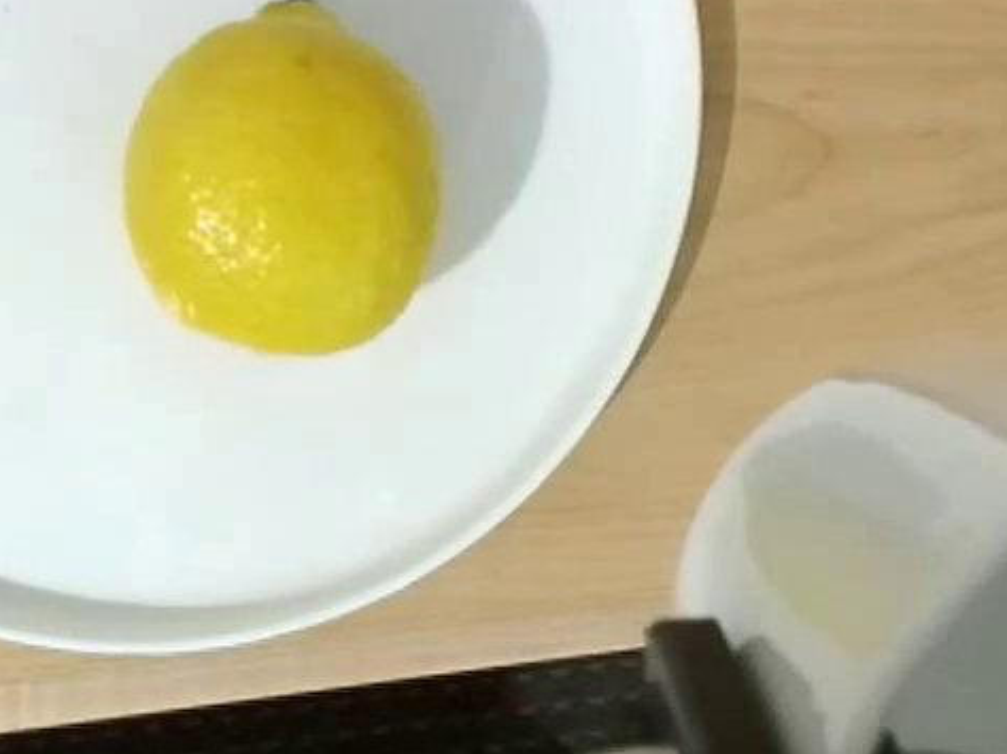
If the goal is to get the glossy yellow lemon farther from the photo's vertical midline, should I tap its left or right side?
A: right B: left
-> A
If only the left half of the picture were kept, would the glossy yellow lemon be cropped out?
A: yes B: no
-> B
